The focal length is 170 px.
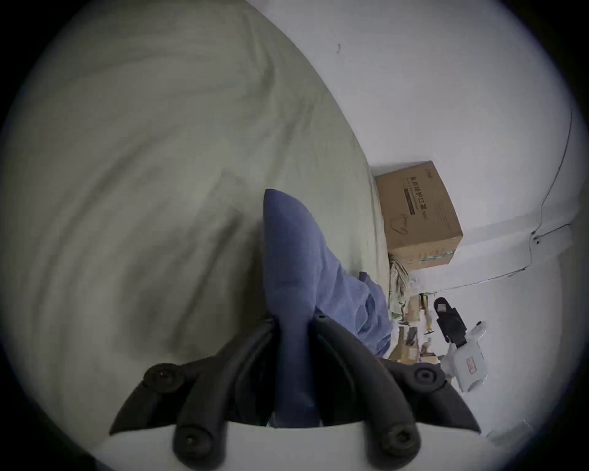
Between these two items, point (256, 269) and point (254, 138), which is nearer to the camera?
point (256, 269)

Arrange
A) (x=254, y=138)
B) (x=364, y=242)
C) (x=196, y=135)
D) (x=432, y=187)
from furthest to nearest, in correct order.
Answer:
(x=432, y=187)
(x=364, y=242)
(x=254, y=138)
(x=196, y=135)

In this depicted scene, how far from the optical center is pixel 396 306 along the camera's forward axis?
745 millimetres

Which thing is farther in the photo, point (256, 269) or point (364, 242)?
point (364, 242)

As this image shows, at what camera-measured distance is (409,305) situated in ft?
5.32

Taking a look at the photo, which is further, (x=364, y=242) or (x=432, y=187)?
(x=432, y=187)

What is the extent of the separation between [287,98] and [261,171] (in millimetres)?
209

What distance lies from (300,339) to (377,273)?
557mm

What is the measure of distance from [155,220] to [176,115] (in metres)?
0.09

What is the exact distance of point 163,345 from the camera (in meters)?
0.07

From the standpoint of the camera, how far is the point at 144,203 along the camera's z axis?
0.07m

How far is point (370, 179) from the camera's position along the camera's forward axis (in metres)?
0.91

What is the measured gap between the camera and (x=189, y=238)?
9.8 cm

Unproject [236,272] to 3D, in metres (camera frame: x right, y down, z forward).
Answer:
(-0.043, 0.027, 0.122)

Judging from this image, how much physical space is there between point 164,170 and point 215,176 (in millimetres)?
41

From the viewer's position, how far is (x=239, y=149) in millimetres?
145

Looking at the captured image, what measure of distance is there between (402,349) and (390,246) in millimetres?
974

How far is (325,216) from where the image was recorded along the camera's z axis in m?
0.27

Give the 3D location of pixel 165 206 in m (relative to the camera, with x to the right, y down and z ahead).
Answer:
(-0.079, -0.018, 0.086)

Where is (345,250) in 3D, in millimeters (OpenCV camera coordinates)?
(95, 26, 315)

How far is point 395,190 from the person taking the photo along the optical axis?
105.9cm

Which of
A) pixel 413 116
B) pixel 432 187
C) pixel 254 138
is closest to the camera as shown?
pixel 254 138

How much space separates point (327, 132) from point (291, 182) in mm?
295
